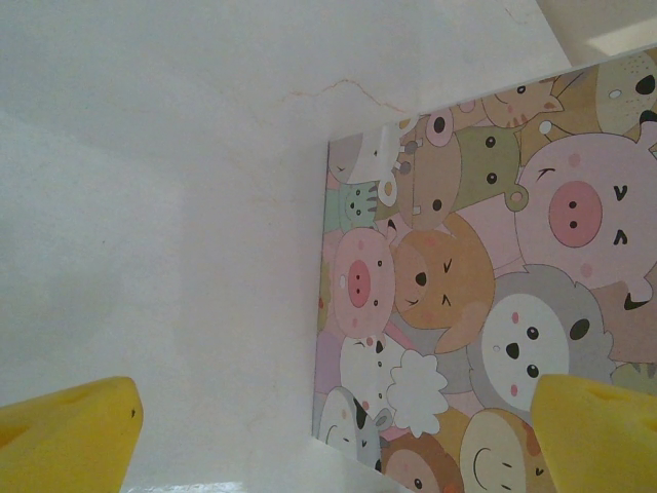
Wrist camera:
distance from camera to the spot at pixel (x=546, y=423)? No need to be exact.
Estimated at 9 cm.
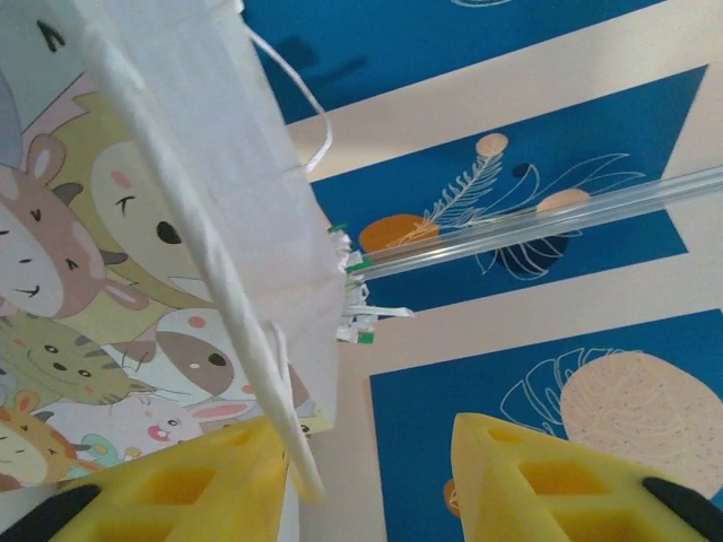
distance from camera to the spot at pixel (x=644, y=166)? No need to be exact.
Estimated at 79 cm.
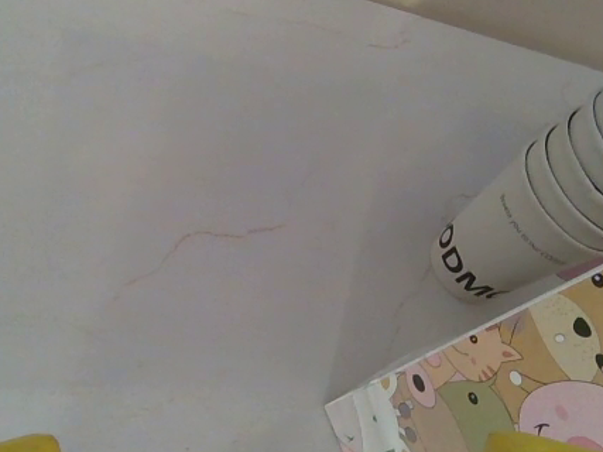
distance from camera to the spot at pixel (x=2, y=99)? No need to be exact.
Estimated at 34 cm.
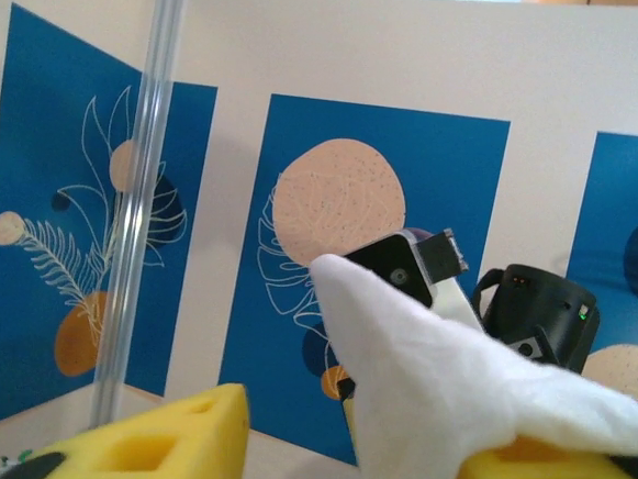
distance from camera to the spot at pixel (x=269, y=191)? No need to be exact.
Estimated at 80 cm.
